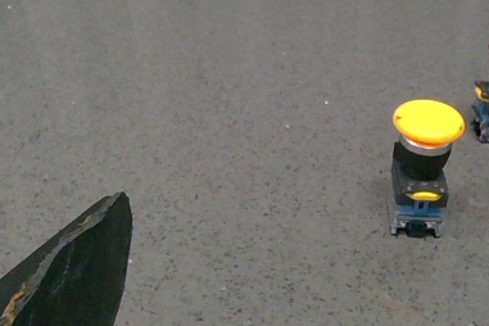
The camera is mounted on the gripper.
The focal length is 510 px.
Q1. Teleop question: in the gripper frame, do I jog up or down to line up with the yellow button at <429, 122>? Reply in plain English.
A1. In the tool frame, pointing straight at the yellow button at <429, 122> requires the gripper to move down.

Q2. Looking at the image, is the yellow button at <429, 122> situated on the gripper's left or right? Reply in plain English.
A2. Horizontally, the yellow button at <429, 122> is offset from the gripper to the right.

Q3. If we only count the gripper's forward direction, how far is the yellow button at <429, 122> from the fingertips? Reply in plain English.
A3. To be level with the yellow button at <429, 122>, the gripper must still advance 6.1 inches.

